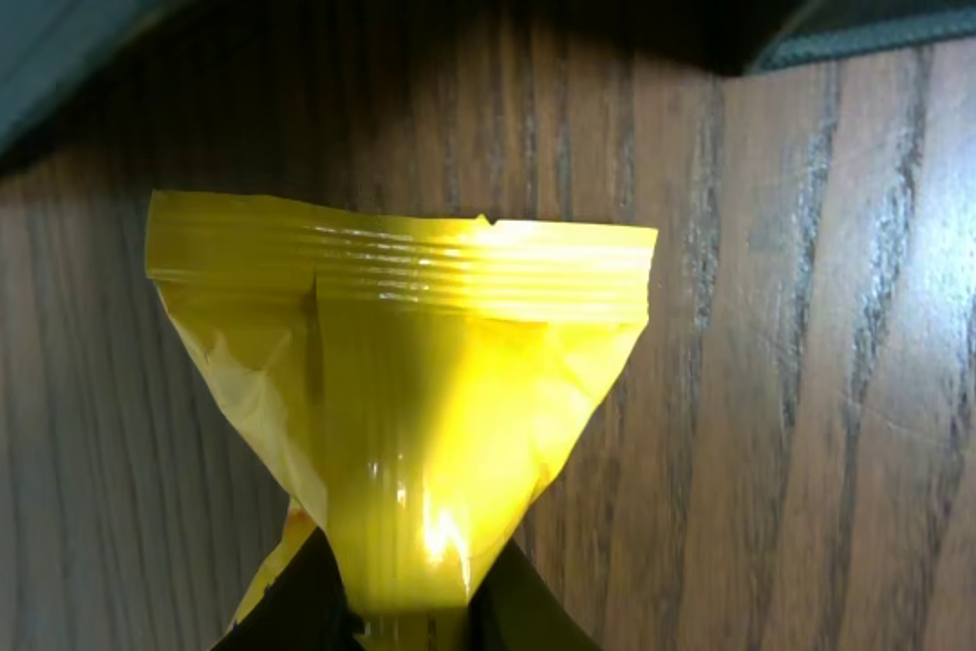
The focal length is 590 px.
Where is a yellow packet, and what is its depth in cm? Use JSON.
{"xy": [409, 344], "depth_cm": 7.5}
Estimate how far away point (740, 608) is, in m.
0.094
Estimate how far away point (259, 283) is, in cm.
8.0
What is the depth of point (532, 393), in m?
0.077
